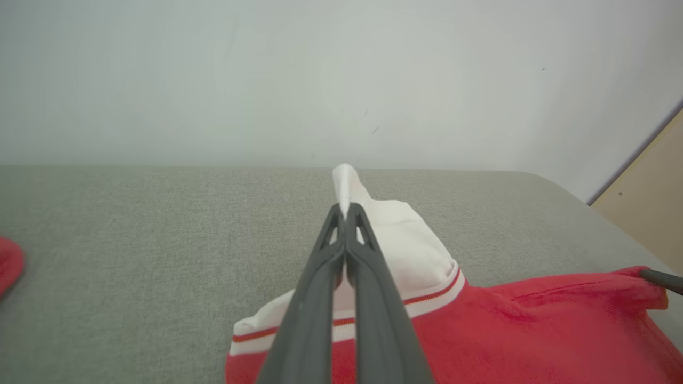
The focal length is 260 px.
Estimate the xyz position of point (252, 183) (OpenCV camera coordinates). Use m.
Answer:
(-0.097, 0.000, 0.284)

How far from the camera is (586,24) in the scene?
20.88 inches

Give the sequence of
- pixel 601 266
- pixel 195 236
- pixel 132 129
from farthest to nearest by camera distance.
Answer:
pixel 132 129 → pixel 601 266 → pixel 195 236

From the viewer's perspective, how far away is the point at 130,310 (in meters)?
0.151

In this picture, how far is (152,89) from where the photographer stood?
0.357 meters

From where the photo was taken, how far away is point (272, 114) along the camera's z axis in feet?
1.435

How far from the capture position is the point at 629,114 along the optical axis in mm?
807

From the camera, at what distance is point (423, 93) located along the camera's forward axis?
50.8cm

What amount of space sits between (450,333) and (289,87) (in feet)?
1.271

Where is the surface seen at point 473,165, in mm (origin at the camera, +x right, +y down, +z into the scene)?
(362, -50, 705)

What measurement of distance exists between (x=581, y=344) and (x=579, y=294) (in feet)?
0.211

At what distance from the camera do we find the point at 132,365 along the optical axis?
13.1 cm

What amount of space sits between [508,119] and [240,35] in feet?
2.048

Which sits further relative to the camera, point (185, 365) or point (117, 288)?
point (117, 288)

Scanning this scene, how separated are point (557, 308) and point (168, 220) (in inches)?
14.19

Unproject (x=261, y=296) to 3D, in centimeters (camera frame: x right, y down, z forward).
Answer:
(-5.4, 7.8, 17.7)

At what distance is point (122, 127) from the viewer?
1.227ft

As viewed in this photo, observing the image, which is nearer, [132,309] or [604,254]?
[132,309]

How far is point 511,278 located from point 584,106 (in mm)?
756

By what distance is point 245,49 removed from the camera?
0.364 metres

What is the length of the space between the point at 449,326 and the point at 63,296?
25.7 centimetres

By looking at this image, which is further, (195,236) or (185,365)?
(195,236)

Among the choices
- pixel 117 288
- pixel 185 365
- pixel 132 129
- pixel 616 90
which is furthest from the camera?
pixel 616 90
